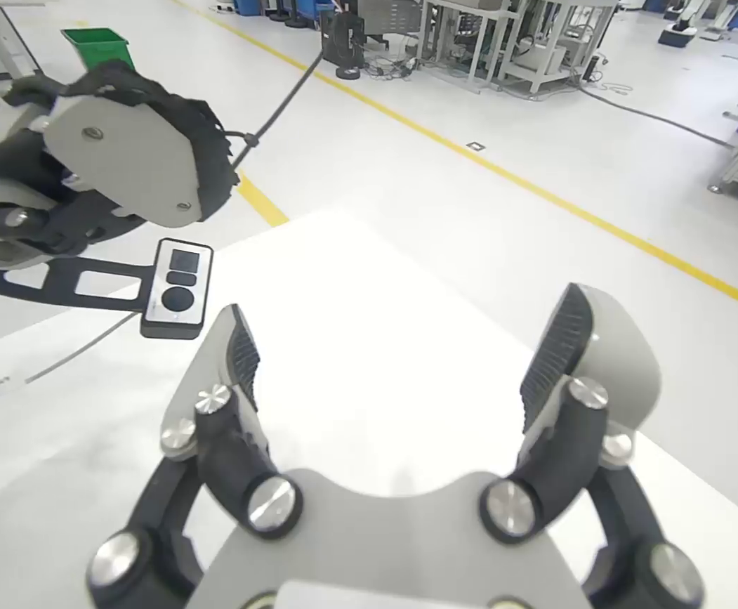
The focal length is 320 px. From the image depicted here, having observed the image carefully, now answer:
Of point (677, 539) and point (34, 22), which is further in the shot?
point (34, 22)

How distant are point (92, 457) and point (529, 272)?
1.59 m

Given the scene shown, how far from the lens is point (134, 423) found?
1.145 feet

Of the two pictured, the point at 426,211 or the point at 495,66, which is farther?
the point at 495,66

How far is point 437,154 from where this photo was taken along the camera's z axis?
2.15 meters

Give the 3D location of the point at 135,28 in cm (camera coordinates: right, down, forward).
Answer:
(-254.5, -304.2, 344.6)

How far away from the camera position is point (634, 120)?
9.042 ft

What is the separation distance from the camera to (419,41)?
327.0 cm

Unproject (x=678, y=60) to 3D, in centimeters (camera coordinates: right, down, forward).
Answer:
(465.1, -366.3, 407.7)

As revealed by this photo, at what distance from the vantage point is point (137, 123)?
0.12 m

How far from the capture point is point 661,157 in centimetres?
229.3

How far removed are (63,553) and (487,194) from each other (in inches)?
82.07

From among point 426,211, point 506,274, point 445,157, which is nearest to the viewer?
point 506,274

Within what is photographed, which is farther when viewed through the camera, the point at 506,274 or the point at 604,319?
the point at 506,274

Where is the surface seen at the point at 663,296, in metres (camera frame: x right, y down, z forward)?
(1.420, -0.040, 1.390)

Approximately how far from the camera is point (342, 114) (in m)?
2.50

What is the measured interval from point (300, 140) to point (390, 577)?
2489 millimetres

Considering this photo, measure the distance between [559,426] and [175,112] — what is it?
0.525ft

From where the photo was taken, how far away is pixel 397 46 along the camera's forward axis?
3687mm

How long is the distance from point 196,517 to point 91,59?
8.399 ft

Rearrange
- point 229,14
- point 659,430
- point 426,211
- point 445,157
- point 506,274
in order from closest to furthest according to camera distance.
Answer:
point 659,430
point 506,274
point 426,211
point 445,157
point 229,14

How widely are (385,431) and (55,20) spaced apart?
5518mm

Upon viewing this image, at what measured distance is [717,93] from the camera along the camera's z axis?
3331 millimetres
